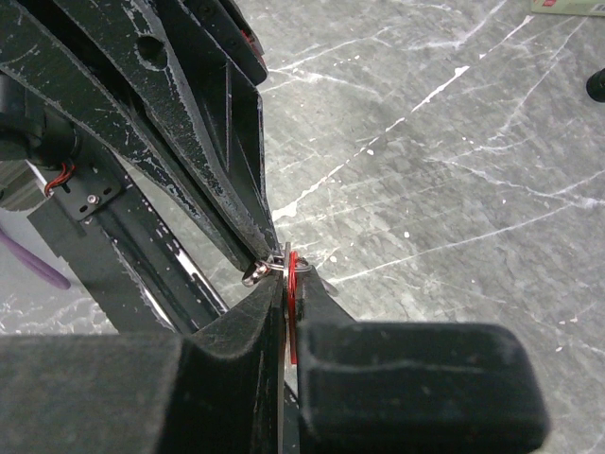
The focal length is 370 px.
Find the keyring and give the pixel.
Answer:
(251,275)

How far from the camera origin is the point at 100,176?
0.449m

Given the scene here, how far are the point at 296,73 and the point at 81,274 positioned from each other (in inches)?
14.27

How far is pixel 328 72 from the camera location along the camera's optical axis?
47.8 cm

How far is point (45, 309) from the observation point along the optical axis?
1.439ft

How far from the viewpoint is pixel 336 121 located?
47.1 centimetres

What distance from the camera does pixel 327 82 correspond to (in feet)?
1.564

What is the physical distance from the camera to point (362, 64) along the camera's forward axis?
0.480 metres

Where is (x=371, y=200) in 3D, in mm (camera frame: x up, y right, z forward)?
(30, 77, 459)

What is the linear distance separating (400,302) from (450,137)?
0.216 m

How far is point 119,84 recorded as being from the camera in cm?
11.5

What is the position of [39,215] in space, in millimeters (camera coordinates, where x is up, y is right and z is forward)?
(11, -329, 447)

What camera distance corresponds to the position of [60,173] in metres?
0.446

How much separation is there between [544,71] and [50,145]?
0.610 meters

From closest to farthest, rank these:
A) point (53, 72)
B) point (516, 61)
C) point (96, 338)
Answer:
point (96, 338), point (53, 72), point (516, 61)

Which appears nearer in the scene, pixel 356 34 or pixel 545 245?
pixel 545 245

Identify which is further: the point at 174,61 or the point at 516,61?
the point at 516,61

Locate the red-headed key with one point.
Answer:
(291, 312)

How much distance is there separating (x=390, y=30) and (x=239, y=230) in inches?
17.98
